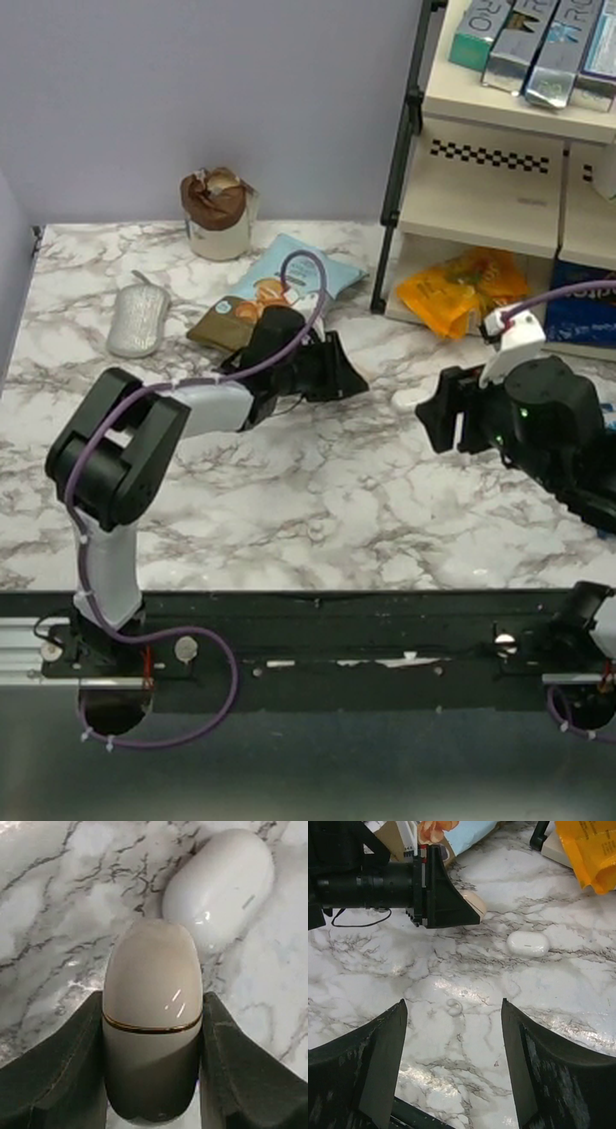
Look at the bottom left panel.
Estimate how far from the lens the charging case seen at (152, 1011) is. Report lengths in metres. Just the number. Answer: 0.115
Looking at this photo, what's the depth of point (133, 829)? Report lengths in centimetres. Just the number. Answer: 21.3
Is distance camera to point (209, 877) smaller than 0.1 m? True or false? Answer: false
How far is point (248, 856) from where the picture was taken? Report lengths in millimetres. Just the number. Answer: 221
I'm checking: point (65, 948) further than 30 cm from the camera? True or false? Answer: false
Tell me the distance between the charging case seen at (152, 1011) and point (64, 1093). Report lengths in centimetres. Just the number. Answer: 4.0
